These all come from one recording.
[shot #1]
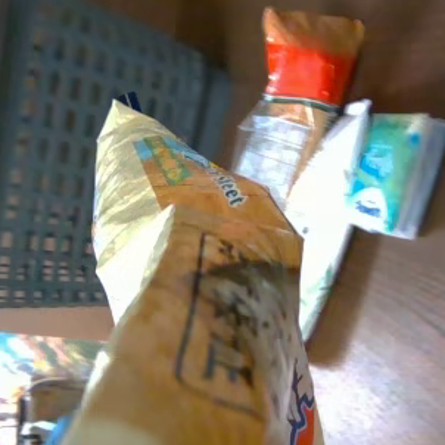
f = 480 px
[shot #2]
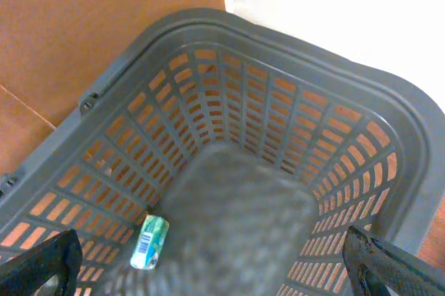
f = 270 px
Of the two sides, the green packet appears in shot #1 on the right.
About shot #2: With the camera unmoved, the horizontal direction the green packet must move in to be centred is right.
